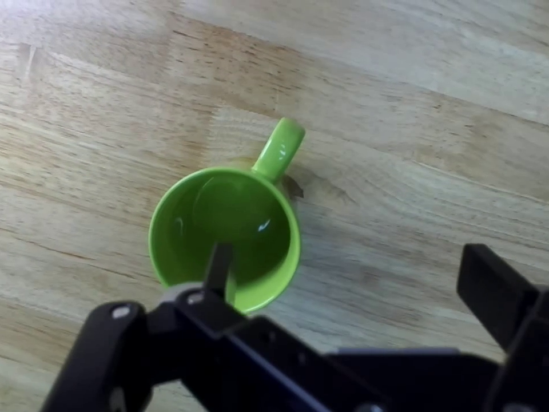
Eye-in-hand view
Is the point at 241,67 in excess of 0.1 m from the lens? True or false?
true
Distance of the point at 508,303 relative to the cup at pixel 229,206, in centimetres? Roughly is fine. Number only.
23
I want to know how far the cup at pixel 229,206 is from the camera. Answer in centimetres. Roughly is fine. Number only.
32
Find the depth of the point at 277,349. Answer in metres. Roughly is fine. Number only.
0.09
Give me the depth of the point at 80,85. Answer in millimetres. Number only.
315
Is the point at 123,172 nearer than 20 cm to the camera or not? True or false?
false
